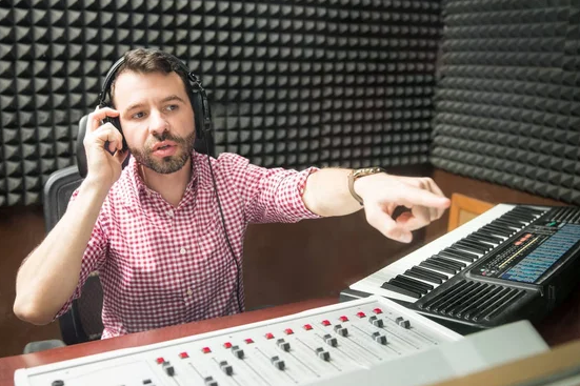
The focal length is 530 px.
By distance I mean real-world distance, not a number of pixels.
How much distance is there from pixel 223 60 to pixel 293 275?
3.25 feet

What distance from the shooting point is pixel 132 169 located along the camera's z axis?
1.30m

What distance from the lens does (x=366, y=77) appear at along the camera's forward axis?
8.01 feet

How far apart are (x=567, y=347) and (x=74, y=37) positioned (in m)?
1.82

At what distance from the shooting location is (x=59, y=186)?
132 cm

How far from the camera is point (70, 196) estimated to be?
1334 millimetres

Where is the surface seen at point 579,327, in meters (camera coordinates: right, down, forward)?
(0.55, 0.25, 1.01)

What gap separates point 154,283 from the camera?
4.09 ft

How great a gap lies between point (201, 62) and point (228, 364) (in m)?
1.53

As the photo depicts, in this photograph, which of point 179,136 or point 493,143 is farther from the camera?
point 493,143

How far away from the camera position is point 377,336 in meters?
0.83

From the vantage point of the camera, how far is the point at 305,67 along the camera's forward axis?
7.41 feet

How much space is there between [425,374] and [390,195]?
1.41 ft

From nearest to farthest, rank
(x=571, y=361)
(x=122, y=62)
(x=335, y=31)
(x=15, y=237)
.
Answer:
(x=571, y=361) → (x=122, y=62) → (x=15, y=237) → (x=335, y=31)

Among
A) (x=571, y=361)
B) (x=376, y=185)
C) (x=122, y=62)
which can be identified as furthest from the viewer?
(x=122, y=62)

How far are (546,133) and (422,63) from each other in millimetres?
699

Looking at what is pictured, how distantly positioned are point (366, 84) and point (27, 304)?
1.82 metres

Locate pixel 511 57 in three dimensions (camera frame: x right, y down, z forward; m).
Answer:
(0.96, -0.59, 2.30)

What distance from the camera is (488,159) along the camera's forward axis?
2455 mm

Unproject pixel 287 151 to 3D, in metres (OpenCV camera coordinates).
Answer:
(-0.01, -0.18, 2.32)

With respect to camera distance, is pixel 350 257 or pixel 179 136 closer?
pixel 179 136

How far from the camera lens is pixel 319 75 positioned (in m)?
2.32

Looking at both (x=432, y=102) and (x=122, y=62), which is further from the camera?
(x=432, y=102)
